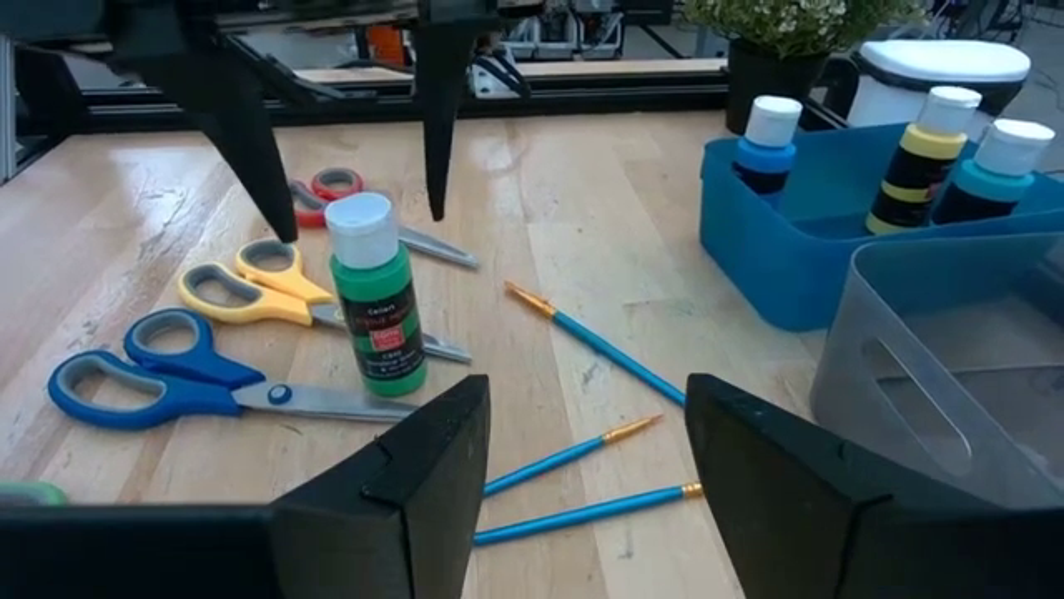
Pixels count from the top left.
Prompt: Is the yellow-handled scissors at pixel x=278, y=293 lost if only the right half of the frame is kept?
Response: yes

Prompt: If you packed items into a bag while scanning the picture left to right, would the blue paint bottle at pixel x=762, y=163 go in after the yellow-handled scissors at pixel x=278, y=293?
Response: yes

Prompt: If the image is cropped to the columns between its right edge and the green paint bottle at pixel x=371, y=258's center, is the blue paint bottle at pixel x=762, y=163's center inside the crop?
Response: yes

Prompt: If you stood in front of the camera looking at it, would the green paint bottle at pixel x=371, y=258 be on your left?
Response: no

Prompt: Taking image rows numbered from the bottom, is the row of the yellow-handled scissors at pixel x=278, y=293 minus the row of the blue paint bottle at pixel x=762, y=163 positive or negative?
Response: negative

